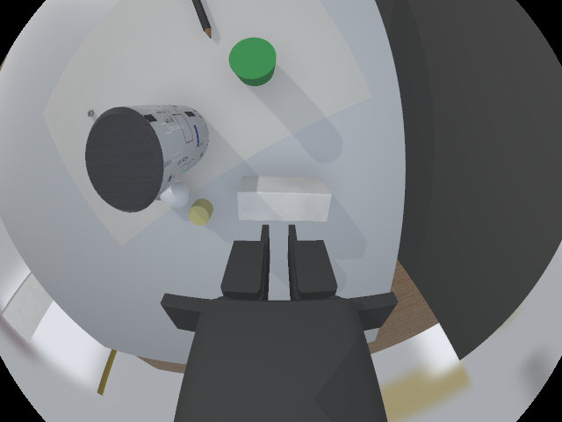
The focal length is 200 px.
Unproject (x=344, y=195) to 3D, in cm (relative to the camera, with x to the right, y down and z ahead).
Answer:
(8.0, -1.9, 23.7)

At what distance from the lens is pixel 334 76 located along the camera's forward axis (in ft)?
0.554

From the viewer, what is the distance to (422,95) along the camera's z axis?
1.162 ft

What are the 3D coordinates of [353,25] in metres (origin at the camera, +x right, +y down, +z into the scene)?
(0.080, -0.204, 0.137)

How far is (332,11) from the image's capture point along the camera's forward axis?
0.424 ft

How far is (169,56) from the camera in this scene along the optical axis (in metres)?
0.142

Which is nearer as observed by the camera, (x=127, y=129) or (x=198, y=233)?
(x=127, y=129)

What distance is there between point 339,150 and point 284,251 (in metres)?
0.152

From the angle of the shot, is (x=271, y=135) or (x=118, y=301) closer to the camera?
(x=271, y=135)

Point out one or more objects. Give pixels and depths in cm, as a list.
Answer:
- bulb [176,195]: 19.2 cm
- can [142,152]: 9.1 cm
- cap [200,212]: 21.2 cm
- pencil [202,17]: 11.9 cm
- cylinder [253,61]: 12.4 cm
- block [283,199]: 18.1 cm

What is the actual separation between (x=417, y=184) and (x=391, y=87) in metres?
0.462

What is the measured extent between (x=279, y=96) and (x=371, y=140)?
11.7 cm

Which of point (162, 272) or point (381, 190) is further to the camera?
point (162, 272)

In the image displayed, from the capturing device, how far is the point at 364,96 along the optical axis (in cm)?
17.9

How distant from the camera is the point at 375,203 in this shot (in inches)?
9.65

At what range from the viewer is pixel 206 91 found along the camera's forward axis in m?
0.169

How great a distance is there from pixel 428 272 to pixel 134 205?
0.764 metres

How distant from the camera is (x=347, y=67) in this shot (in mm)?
163
